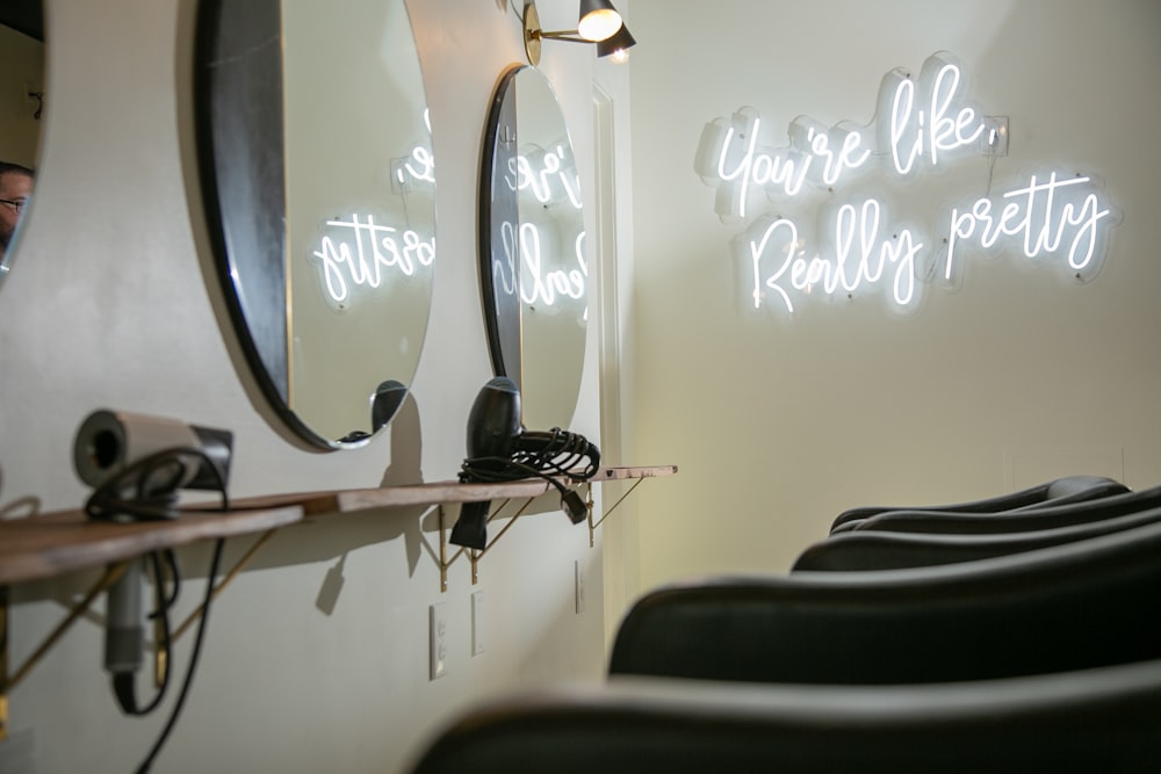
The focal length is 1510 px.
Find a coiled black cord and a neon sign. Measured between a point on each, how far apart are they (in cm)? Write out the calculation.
Coiled black cord: at (541, 464), depth ≈ 223.4 cm
Neon sign: at (865, 221), depth ≈ 362.4 cm
Gap across the image ≈ 90.0 cm
Depth gap = 362.4 - 223.4 = 139.0 cm
Total distance = √(gap across the image² + depth gap²) = √(90.0² + 139.0²) = 165.6 cm
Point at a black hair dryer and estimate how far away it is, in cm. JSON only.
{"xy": [488, 448], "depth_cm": 221.4}
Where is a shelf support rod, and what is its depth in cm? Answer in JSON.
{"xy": [222, 584], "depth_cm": 165.4}
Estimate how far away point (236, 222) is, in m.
1.801
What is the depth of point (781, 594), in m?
1.447
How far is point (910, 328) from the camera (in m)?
3.570
